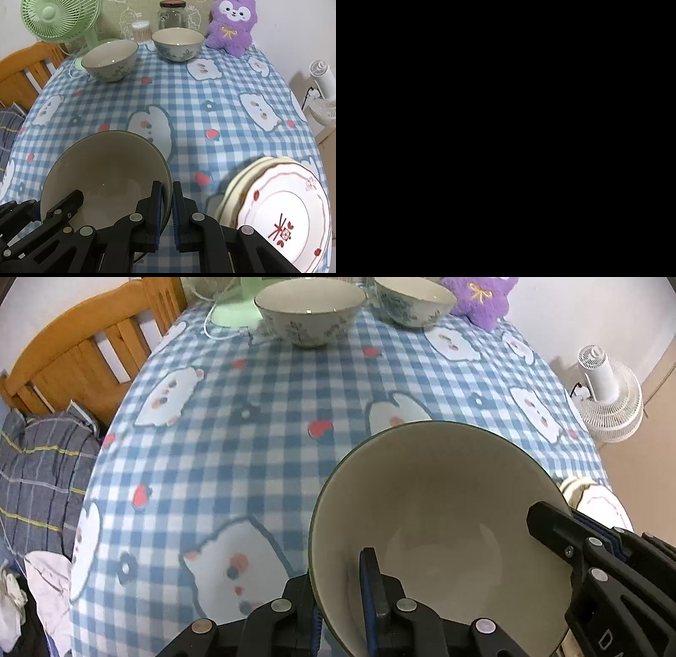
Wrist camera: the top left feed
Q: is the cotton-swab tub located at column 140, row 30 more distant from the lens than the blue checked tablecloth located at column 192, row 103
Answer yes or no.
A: yes
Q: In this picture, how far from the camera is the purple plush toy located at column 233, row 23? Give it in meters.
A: It's roughly 0.323m from the lens.
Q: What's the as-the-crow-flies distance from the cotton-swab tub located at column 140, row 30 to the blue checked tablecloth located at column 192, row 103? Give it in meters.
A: I get 0.292m.
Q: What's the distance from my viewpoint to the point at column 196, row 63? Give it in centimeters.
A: It's roughly 36.3cm from the lens.
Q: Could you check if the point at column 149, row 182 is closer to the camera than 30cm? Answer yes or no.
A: yes
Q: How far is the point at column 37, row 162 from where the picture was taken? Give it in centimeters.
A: Around 22.7cm.
